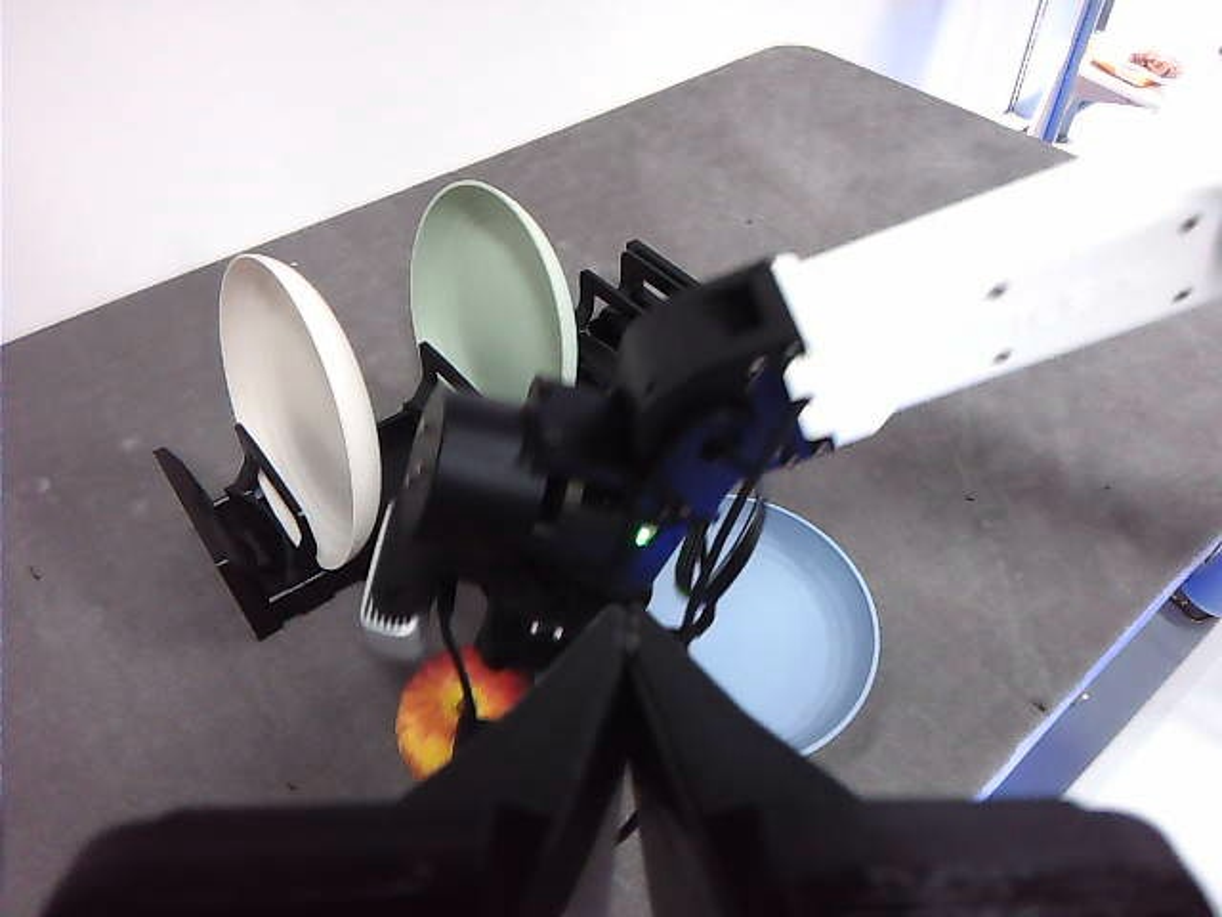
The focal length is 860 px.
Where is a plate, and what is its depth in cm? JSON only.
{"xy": [298, 392], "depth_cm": 57.6}
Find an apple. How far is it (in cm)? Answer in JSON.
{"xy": [426, 725], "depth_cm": 45.9}
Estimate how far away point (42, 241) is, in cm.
73.1
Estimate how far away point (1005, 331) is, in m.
0.324
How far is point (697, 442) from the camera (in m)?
0.321
